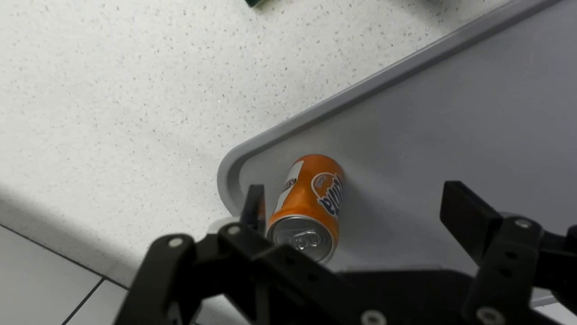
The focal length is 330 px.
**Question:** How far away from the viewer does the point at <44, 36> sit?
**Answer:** I'd say 33.2 cm.

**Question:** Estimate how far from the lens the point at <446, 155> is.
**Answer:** 30.8 cm or so.

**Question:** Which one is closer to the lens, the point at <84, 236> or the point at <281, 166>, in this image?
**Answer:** Looks like the point at <281, 166>.

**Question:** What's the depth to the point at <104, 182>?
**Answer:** 40.6 cm from the camera.

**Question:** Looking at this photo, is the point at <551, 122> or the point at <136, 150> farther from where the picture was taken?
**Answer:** It's the point at <136, 150>.

